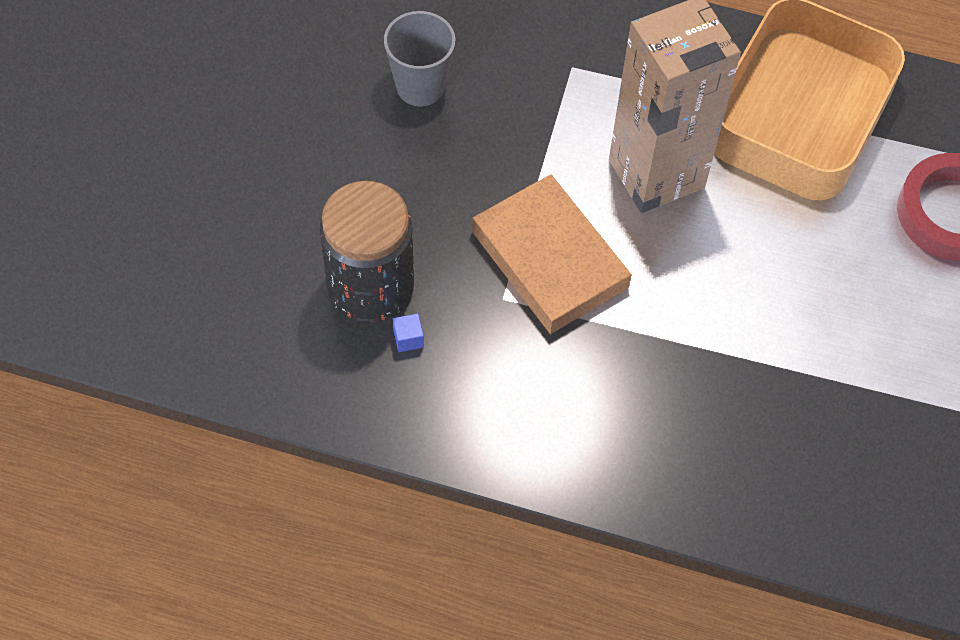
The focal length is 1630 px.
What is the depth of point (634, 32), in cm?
140.5
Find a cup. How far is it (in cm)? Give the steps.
Location: (419, 48)
Edges: (419, 11), (419, 105)
Apparent size = 105 - 11 = 94 px
Actual size: about 9.1 cm
Depth = focal length * actual size / apparent size = 1630 * 9.1 / 94 = 157.8 cm
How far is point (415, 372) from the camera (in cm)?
148.4
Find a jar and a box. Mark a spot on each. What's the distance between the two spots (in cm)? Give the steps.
Jar: at (367, 251), depth: about 139.6 cm
Box: at (672, 102), depth: about 141.0 cm
Difference in the image plane: about 29.4 cm
Depth difference = 141.0 - 139.6 = 1.4 cm
Total distance = sqrt(difference in the image plane^2 + depth difference^2) = sqrt(29.4^2 + 1.4^2) = 29.4 cm
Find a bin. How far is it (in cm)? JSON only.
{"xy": [807, 98], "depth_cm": 163.0}
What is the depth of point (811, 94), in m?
1.632
